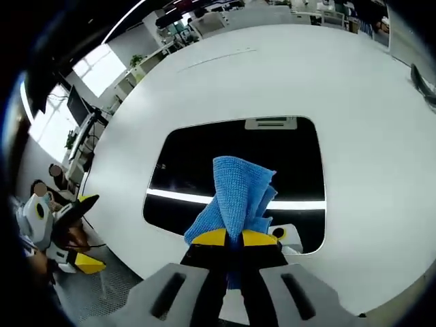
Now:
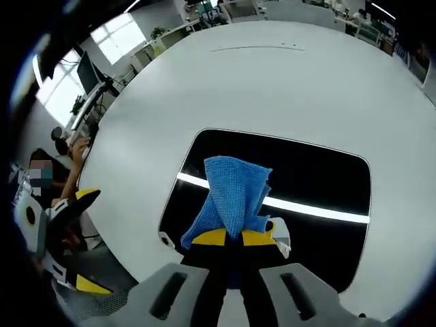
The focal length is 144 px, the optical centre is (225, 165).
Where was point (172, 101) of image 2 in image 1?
[152, 118]
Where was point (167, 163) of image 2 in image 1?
[150, 163]
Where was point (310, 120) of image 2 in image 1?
[255, 103]
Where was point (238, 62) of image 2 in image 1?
[201, 75]
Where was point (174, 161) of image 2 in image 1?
[155, 160]
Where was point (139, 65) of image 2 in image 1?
[123, 94]
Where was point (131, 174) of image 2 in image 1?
[124, 179]
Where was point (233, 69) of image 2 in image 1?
[197, 81]
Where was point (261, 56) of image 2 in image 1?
[220, 65]
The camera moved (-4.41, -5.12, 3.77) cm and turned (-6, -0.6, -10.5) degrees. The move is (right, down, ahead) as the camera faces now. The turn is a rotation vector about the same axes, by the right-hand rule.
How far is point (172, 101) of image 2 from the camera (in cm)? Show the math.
Same point in image 1: (152, 118)
Lens distortion: too large to triangulate
Depth by eye ≈ 26.5 cm
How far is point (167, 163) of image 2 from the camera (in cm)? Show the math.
Same point in image 1: (150, 163)
Lens distortion: too large to triangulate
Depth by eye ≈ 19.7 cm
